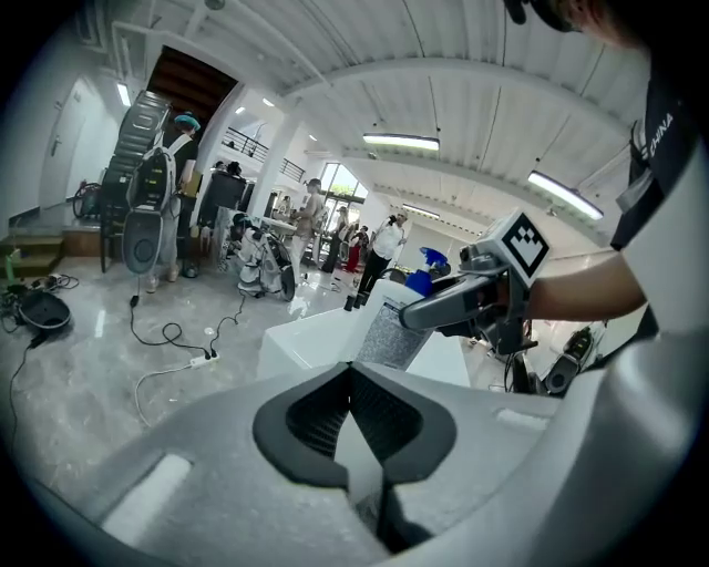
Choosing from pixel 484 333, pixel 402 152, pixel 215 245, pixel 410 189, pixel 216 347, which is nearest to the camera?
pixel 484 333

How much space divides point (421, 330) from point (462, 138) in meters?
2.962

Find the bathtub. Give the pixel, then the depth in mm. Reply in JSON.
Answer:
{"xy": [301, 341], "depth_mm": 525}

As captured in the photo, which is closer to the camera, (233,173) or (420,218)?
(233,173)

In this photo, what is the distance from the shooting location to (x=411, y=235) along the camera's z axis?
4.924 m

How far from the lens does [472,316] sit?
136 mm

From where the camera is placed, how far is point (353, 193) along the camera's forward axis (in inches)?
189.21

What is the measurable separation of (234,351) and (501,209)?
197.27 inches

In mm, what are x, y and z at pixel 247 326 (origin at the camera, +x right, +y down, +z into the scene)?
(-876, 384, 1235)

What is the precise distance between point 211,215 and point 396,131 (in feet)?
10.705

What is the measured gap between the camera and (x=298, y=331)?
567 millimetres

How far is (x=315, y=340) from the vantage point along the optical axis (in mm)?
559

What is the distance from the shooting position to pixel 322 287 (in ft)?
9.527

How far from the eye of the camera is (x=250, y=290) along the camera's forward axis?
5.676 ft

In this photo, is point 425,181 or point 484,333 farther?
point 425,181

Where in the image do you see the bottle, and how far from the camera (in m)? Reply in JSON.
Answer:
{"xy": [388, 337], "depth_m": 0.168}

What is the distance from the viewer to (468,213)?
3816mm

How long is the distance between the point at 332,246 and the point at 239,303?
2.707 metres

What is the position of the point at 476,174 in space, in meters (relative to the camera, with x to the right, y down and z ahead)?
(2.118, -1.812, 2.193)
